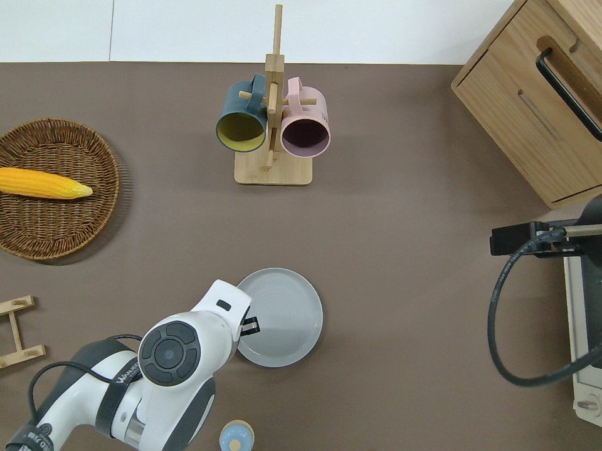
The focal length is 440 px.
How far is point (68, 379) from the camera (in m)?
0.509
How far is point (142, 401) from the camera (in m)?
0.495
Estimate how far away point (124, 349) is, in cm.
56.0
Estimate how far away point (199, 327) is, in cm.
50.6
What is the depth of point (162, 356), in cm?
48.0
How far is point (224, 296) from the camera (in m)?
0.637
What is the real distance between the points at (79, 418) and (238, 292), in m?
0.251
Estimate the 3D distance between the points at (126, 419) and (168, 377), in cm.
8.7
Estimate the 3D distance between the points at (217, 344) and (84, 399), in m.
0.163
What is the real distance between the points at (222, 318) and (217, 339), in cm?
8.1
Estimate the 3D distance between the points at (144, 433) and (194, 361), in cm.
10.9
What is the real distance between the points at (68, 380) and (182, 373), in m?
0.147
